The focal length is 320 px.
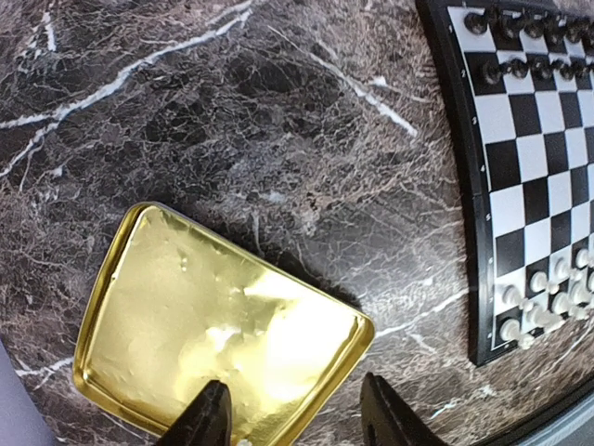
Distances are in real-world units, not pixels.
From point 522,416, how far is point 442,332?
20.9 centimetres

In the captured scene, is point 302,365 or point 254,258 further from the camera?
point 302,365

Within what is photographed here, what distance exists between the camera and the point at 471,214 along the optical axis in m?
0.190

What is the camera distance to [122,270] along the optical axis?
188mm

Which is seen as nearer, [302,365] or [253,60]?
[253,60]

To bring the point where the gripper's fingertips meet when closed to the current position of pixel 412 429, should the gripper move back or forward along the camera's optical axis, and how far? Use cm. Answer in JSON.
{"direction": "back", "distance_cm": 3.3}

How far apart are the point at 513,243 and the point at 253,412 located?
231 mm

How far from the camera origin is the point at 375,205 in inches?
7.72

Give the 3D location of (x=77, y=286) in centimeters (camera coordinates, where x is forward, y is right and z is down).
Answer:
(19.0, -15.1, 4.5)

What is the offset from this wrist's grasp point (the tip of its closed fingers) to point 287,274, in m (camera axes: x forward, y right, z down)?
(0.089, -0.004, -0.025)

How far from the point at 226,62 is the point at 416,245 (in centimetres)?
16.9

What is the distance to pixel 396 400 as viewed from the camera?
73 millimetres

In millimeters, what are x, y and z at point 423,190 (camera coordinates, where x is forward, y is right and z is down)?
(197, 89, -22)

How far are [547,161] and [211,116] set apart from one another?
9.56 inches

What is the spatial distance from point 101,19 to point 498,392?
0.462m

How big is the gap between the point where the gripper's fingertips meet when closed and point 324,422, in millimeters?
171

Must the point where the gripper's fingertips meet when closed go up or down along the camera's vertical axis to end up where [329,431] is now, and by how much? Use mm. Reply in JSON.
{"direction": "down", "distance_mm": 119}

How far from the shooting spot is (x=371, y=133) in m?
0.188

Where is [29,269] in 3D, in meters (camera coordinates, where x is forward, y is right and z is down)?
(0.185, -0.198, 0.035)

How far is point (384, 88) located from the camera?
184 millimetres

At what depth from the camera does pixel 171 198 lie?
18.6 cm

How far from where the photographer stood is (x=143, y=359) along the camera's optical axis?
0.200 metres

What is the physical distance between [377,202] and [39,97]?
0.246 meters

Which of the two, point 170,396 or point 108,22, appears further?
point 170,396

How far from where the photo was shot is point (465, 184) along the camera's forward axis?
0.625ft
